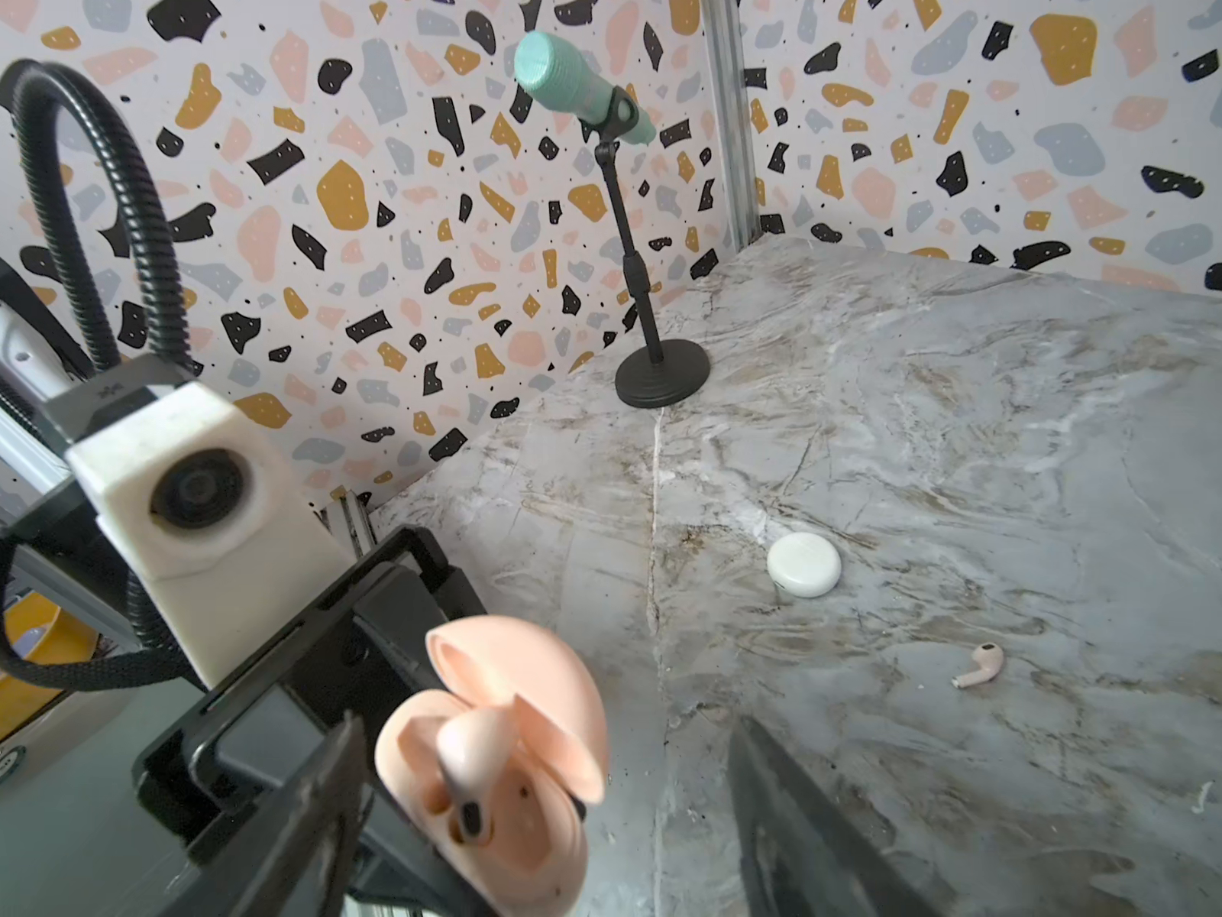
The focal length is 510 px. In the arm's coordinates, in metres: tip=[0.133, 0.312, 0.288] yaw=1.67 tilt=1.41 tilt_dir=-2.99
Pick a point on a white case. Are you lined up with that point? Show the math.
White case: at (804, 564)
Where the gripper would land if lowered vertically: (544, 750)
Gap right in the image: about 0.115 m
Gap up in the image: about 0.210 m
Image right, in the arm's axes = (cos(yaw), sin(yaw)) = (cos(1.67), sin(1.67)) = (-0.099, 0.995)
Image up, in the arm's axes = (-sin(yaw), cos(yaw)) = (-0.995, -0.099)
Move = gap right * image right + gap up * image up = 0.115 * (-0.099, 0.995) + 0.210 * (-0.995, -0.099) = (-0.220, 0.094) m
New position = tip + move = (0.133, 0.312) + (-0.220, 0.094) = (-0.087, 0.406) m
Distance to move = sqrt((-0.220)^2 + 0.094^2) = 0.239 m
Lined up (within 0.02 m)? 0.239 >= 0.02, so no
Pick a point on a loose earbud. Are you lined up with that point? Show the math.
Loose earbud: at (986, 664)
Where the gripper would land if lowered vertically: (544, 750)
Gap right in the image: about 0.185 m
Gap up in the image: about 0.126 m
Image right, in the arm's axes = (cos(yaw), sin(yaw)) = (cos(1.67), sin(1.67)) = (-0.099, 0.995)
Image up, in the arm's axes = (-sin(yaw), cos(yaw)) = (-0.995, -0.099)
Move = gap right * image right + gap up * image up = 0.185 * (-0.099, 0.995) + 0.126 * (-0.995, -0.099) = (-0.144, 0.172) m
New position = tip + move = (0.133, 0.312) + (-0.144, 0.172) = (-0.011, 0.484) m
Distance to move = sqrt((-0.144)^2 + 0.172^2) = 0.224 m
Lined up (within 0.02 m)? 0.224 >= 0.02, so no
